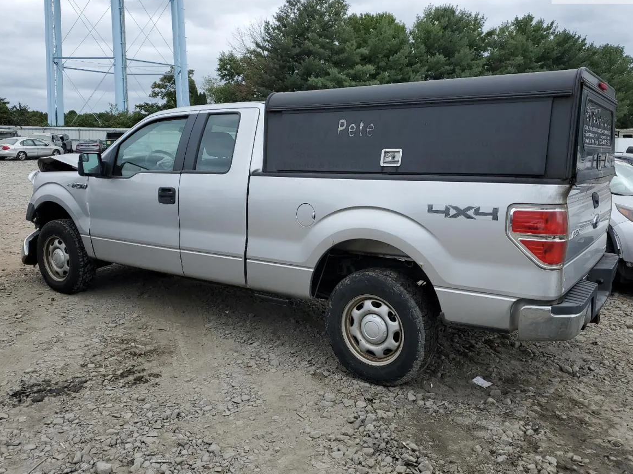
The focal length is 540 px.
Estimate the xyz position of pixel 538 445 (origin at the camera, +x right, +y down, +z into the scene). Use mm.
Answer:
(1302, 1222, 3115)

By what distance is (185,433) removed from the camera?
10.6 ft

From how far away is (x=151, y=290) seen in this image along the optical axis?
238 inches

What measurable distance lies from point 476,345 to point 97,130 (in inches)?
1552

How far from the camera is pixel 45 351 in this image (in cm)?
439

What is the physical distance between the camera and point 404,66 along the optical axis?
33926mm

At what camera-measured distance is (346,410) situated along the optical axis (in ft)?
11.5

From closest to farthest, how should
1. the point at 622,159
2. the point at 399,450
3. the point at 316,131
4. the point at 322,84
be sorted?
the point at 399,450 < the point at 316,131 < the point at 622,159 < the point at 322,84

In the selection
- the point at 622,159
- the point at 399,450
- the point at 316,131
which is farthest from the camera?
the point at 622,159

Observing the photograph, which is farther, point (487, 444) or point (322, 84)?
point (322, 84)

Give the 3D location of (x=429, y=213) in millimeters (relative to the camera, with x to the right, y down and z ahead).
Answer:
(704, -148, 3334)

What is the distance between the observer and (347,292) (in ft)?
12.3

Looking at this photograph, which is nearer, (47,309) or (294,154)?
(294,154)

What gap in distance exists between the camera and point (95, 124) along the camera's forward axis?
135 feet

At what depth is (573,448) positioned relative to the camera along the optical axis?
10.1ft

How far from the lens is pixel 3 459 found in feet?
9.78

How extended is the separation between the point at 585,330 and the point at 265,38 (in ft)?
104

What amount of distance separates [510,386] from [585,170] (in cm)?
164

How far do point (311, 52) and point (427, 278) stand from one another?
31.1m

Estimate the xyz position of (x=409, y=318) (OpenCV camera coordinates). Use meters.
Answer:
(0.61, 0.53, 3.50)

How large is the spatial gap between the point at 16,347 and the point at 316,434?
2.80 meters

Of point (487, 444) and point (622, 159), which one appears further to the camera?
point (622, 159)

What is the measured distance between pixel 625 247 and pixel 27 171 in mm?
23501
